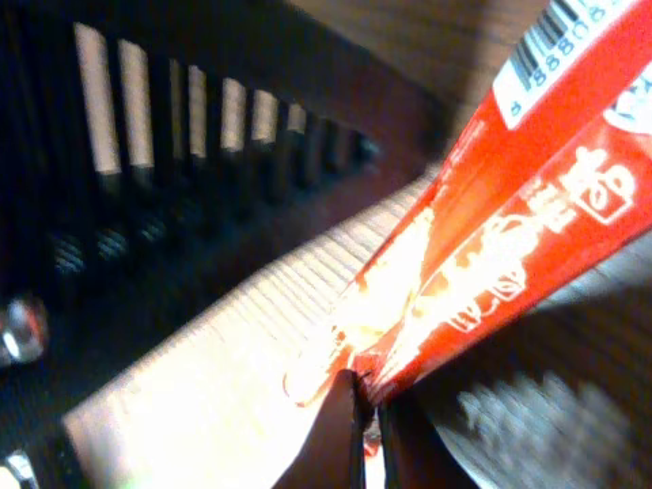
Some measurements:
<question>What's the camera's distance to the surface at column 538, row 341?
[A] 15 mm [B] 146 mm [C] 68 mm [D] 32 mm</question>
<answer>[C]</answer>
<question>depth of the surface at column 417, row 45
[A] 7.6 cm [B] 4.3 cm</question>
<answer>[A]</answer>
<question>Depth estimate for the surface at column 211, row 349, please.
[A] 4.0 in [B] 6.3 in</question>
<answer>[B]</answer>
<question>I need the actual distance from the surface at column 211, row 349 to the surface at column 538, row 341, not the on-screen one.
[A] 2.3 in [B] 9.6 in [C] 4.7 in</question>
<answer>[C]</answer>
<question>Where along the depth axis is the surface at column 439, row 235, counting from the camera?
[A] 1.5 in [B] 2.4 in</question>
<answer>[B]</answer>
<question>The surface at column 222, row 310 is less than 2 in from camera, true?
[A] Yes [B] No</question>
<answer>[B]</answer>
